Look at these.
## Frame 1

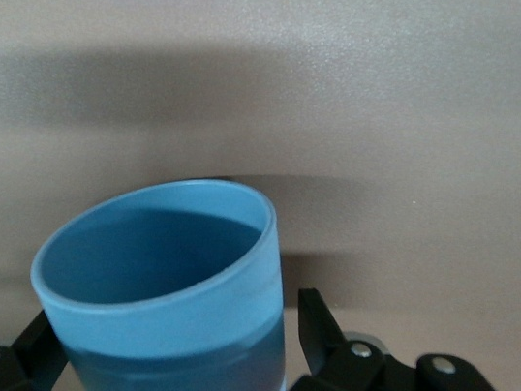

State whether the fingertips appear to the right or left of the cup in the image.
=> Right.
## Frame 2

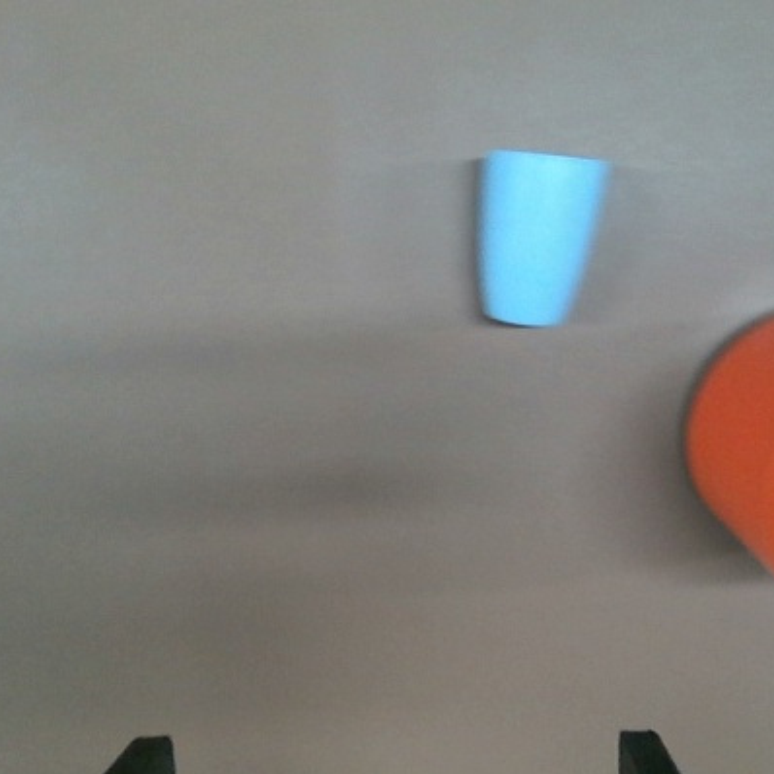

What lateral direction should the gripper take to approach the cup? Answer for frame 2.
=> Right.
